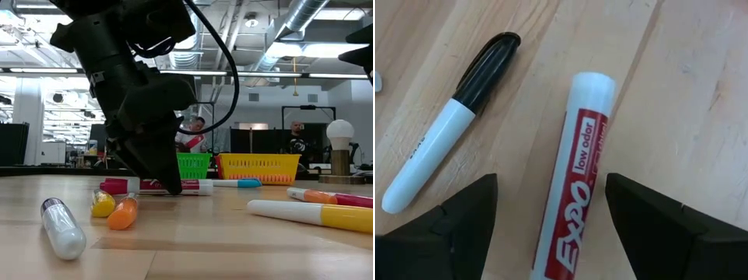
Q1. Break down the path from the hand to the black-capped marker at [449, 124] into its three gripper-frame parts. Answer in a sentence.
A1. Getting the fingertips onto the black-capped marker at [449, 124] requires moving 4.1 cm to the left, 2.9 cm up and 0.5 cm back.

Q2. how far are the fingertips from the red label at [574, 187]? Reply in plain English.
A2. Distance from the fingertips to the red label at [574, 187]: 2.1 cm.

